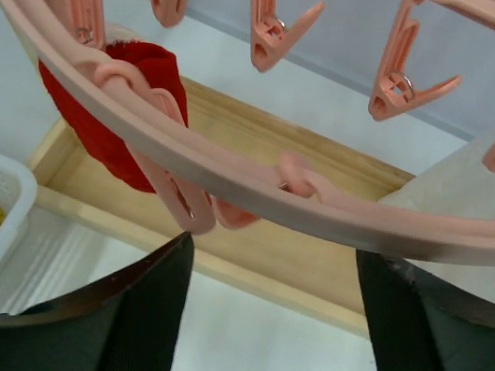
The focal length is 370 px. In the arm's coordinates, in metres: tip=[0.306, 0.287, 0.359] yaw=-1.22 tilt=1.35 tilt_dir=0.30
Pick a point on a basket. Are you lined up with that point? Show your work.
Basket: pixel (9, 183)
Going straight down, the gripper lands at: (217, 329)
Gap right in the picture ≈ -0.234 m
Gap up in the picture ≈ 0.131 m
Picture right, in the arm's axes = (cos(yaw), sin(yaw)) = (cos(-1.22), sin(-1.22)) = (0.344, -0.939)
Picture up, in the arm's axes = (-sin(yaw), cos(yaw)) = (0.939, 0.344)
Move = gap right × picture right + gap up × picture up = -0.234 × (0.344, -0.939) + 0.131 × (0.939, 0.344) = (0.043, 0.265) m
New position = tip + move = (0.306, 0.287) + (0.043, 0.265) = (0.349, 0.552) m
Length of the move = √(0.043² + 0.265²) = 0.268 m
Lined up (within 0.02 m)? 0.268 ≥ 0.02, so no
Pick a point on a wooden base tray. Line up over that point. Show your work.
Wooden base tray: pixel (303, 272)
Going straight down, the gripper lands at: (217, 329)
Gap right in the picture ≈ 0.108 m
Gap up in the picture ≈ 0.074 m
Picture right, in the arm's axes = (cos(yaw), sin(yaw)) = (cos(-1.22), sin(-1.22)) = (0.344, -0.939)
Picture up, in the arm's axes = (-sin(yaw), cos(yaw)) = (0.939, 0.344)
Move = gap right × picture right + gap up × picture up = 0.108 × (0.344, -0.939) + 0.074 × (0.939, 0.344) = (0.107, -0.076) m
New position = tip + move = (0.306, 0.287) + (0.107, -0.076) = (0.413, 0.211) m
Length of the move = √(0.107² + (-0.076)²) = 0.131 m
Already lined up (within 0.02 m)? 0.131 ≥ 0.02, so no
